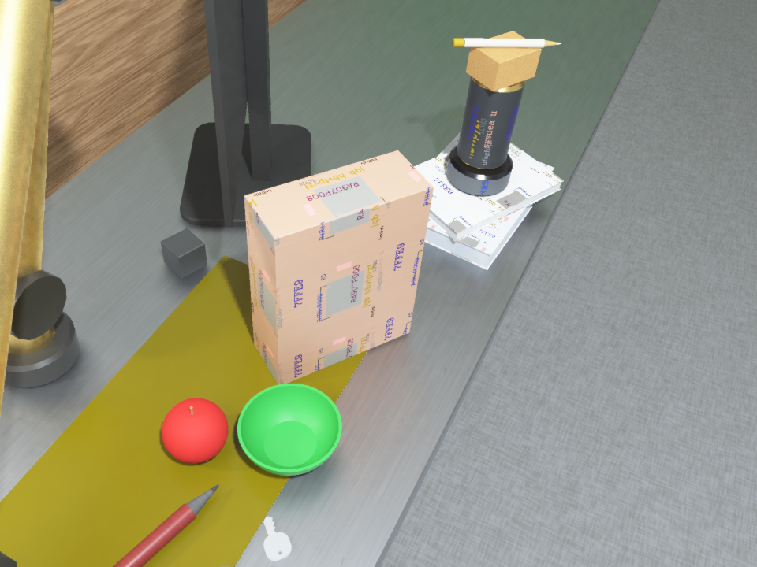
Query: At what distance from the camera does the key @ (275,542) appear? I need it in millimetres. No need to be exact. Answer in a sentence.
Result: The scene depth at the key @ (275,542) is 676 mm.
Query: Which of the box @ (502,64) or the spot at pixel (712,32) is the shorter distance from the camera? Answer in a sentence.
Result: Between the box @ (502,64) and the spot at pixel (712,32), the one that comes first in depth is the box @ (502,64).
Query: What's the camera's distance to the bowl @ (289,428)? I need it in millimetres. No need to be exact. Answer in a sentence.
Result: The distance from the camera to the bowl @ (289,428) is 758 mm.
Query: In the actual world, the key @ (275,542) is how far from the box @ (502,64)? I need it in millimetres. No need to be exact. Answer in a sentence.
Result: Measured point to point, the key @ (275,542) and the box @ (502,64) are 565 mm apart.
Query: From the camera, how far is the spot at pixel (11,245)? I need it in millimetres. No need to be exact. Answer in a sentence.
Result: The spot at pixel (11,245) appears at a camera distance of 546 mm.
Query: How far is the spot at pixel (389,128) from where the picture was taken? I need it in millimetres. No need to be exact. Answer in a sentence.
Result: The spot at pixel (389,128) is at a depth of 1147 mm.
